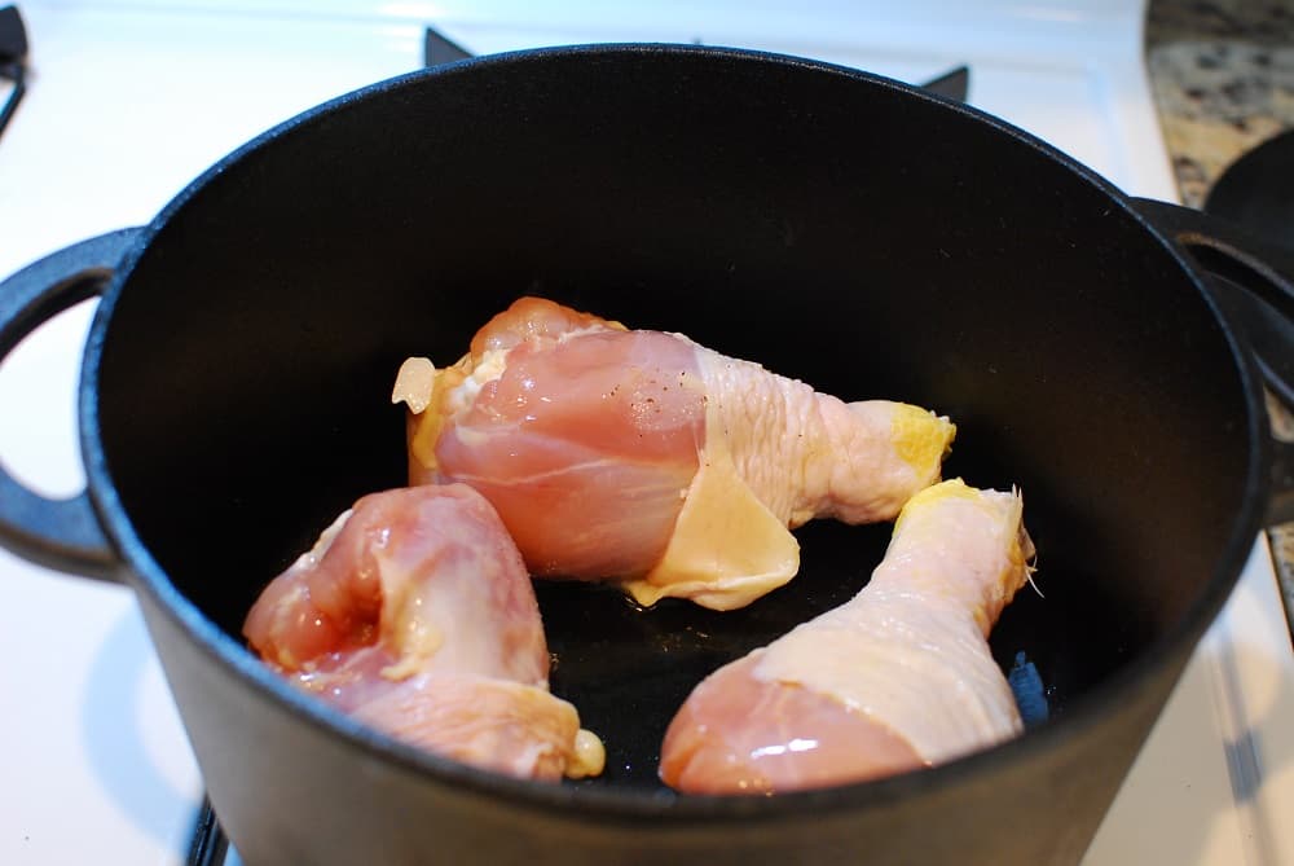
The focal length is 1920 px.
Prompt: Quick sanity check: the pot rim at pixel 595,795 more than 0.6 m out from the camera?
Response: no

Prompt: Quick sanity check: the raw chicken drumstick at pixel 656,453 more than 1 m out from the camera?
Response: no

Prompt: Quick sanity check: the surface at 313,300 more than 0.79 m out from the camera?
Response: no

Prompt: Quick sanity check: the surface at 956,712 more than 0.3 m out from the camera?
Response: yes

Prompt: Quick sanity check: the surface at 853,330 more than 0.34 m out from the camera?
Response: yes

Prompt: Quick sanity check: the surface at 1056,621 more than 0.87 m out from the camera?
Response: no

